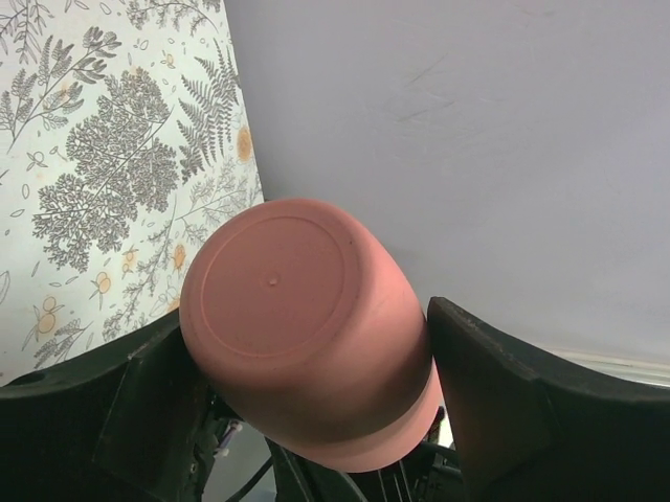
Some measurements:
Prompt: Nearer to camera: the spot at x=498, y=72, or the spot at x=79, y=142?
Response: spot at x=79, y=142

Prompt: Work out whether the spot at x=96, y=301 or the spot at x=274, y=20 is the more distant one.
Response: spot at x=274, y=20

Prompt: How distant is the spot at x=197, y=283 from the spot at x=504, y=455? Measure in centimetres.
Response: 8.2

